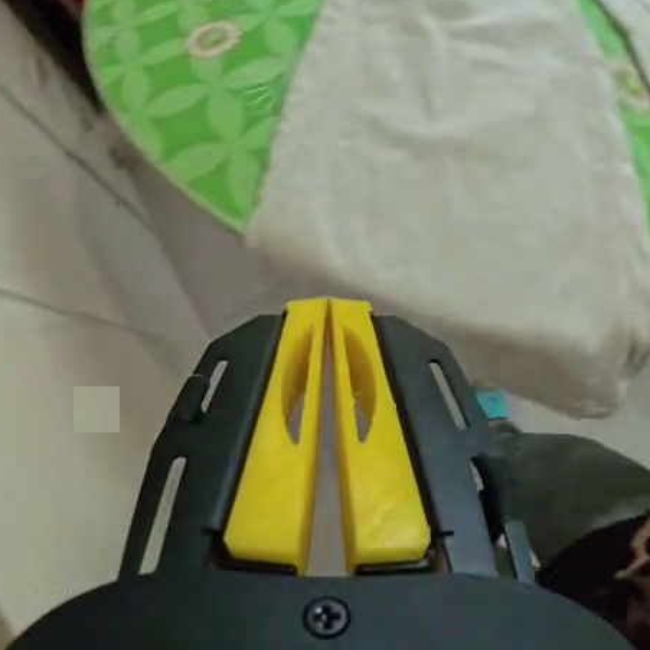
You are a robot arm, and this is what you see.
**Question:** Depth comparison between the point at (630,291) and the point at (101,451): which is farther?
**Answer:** the point at (101,451)

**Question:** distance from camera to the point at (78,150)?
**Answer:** 836 mm

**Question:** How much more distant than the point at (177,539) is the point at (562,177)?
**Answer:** 280 mm

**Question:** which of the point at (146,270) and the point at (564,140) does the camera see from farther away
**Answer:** the point at (146,270)

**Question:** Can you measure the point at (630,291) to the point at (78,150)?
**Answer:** 1119 mm

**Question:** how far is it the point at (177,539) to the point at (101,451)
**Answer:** 478 mm

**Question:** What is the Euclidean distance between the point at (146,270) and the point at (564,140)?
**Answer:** 906 mm

